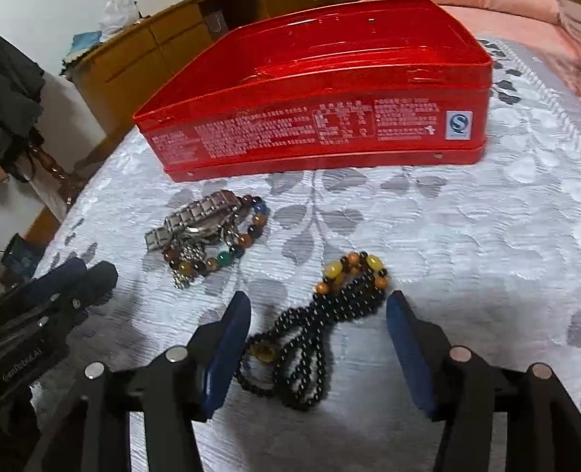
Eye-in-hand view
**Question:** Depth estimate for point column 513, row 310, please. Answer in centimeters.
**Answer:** approx. 9.8 centimeters

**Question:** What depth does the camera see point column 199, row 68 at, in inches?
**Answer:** approx. 10.1 inches

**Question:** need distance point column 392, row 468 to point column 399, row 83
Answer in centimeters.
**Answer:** approx. 17.2 centimeters

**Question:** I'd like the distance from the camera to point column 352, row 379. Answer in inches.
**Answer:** approx. 4.2 inches

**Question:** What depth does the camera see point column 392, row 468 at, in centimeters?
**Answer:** approx. 7.9 centimeters

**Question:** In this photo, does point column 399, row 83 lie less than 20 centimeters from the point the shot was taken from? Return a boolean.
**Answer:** true

